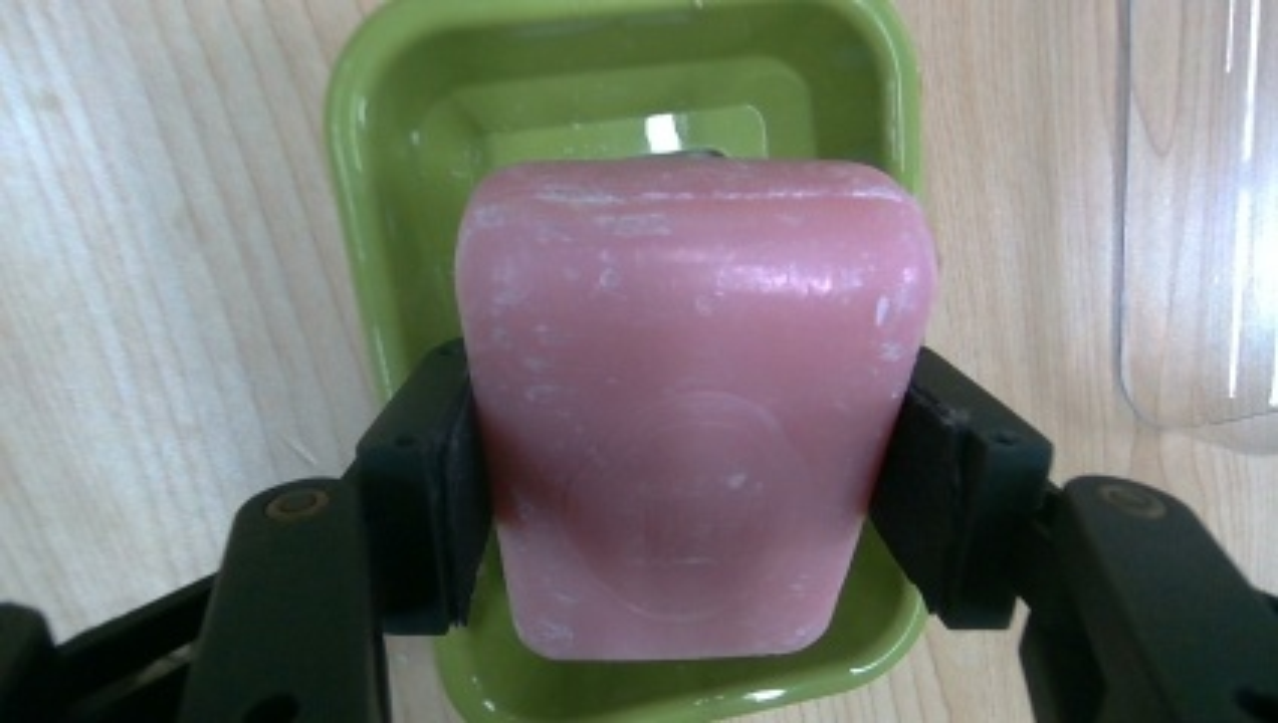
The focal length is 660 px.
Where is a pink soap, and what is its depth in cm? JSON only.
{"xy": [694, 293], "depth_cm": 6.1}
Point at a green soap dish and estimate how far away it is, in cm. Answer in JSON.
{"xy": [480, 82], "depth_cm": 10.8}
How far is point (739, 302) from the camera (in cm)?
6.2
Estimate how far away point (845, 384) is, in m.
0.068
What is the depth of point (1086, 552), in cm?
6.1
